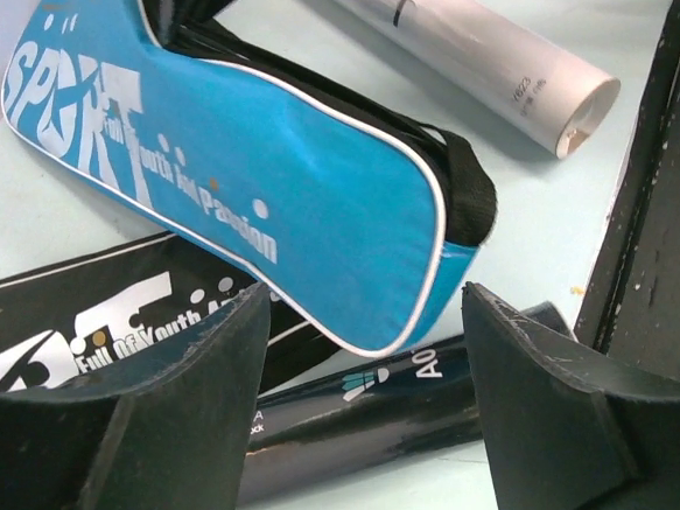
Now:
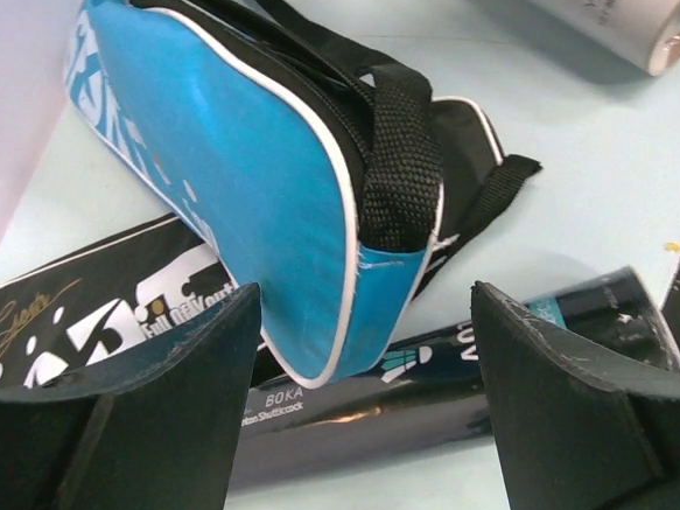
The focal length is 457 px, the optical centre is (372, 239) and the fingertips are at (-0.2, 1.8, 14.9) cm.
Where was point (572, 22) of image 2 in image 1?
[499, 111]
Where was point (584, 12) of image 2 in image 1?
[510, 105]
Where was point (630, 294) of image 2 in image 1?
[552, 322]
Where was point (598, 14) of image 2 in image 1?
[521, 108]
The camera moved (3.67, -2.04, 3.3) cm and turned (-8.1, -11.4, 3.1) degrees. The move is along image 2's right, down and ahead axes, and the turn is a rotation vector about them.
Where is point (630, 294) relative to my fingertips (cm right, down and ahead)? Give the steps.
Same point in image 1: (552, 322)
Lens distortion: small
Corrected for the turn = (552, 322) rotated by (8.1, 11.4, -3.1) degrees = (667, 248)
Disparity in y = 248 - 294 = -46 px
Pixels from centre = 248 - 239 = 9 px
Depth = (focal length * move down - pixels from centre * move ahead) / disparity = (457 * (-2.04) - 9 * 3.3) / (-46) = (-932.28 - 29.7) / (-46) = -961.98 / (-46) = 20.9 cm
Right of the camera = (x - centre x) * depth / focal length = (630 - 372) * 20.9 / 457 = 11.8 cm
Down from the camera = (y - centre y) * depth / focal length = (294 - 239) * 20.9 / 457 = 2.5 cm
Offset = (right, down, depth) - fingertips = (11.8, 2.5, 20.9) - (-0.2, 1.8, 14.9) = (12.0, 0.7, 6.0) cm
Would the fingertips close on that exact spot? no
